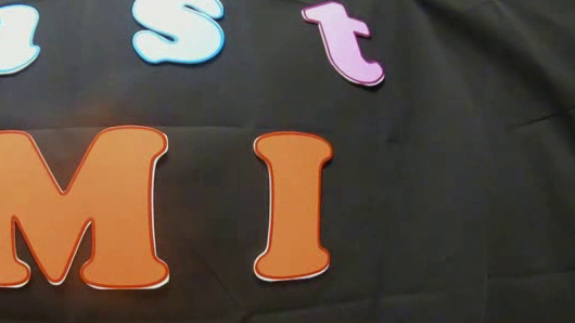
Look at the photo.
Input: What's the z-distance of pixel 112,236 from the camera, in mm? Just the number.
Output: 481
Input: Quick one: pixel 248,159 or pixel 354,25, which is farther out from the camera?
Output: pixel 354,25
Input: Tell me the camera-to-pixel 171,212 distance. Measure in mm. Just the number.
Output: 531
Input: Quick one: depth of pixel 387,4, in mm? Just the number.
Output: 907
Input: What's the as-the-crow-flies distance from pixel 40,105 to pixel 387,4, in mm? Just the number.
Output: 953
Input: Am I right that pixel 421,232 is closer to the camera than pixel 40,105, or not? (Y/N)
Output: N.
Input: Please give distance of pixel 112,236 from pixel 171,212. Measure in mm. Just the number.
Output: 108
